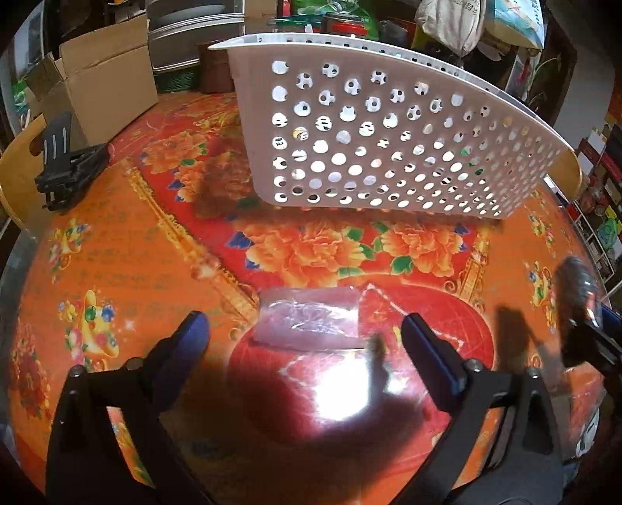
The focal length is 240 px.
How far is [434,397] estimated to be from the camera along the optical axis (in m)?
0.070

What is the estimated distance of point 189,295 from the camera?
0.141 metres

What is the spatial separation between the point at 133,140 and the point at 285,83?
0.312 metres

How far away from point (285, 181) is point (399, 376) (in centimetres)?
14.2

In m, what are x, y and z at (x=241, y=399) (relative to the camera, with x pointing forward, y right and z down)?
(0.107, -0.034, 0.083)

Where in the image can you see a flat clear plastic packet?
(311, 317)

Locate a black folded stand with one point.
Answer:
[66,167]

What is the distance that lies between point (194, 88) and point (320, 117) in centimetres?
48.0

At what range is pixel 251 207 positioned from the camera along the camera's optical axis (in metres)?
0.189

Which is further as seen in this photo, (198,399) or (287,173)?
(287,173)

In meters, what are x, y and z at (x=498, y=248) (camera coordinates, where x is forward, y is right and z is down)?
(0.181, 0.195, 0.003)

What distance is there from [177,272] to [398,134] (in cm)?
16.6

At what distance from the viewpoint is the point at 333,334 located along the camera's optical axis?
4.97 inches

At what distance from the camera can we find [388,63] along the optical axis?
0.264 feet

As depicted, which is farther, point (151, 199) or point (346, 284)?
point (151, 199)

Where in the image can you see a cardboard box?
[105,78]

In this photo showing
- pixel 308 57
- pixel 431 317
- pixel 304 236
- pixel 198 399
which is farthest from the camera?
pixel 304 236

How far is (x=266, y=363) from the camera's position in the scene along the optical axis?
12.0 centimetres

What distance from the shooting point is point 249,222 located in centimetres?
18.0

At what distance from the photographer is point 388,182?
5.89 inches
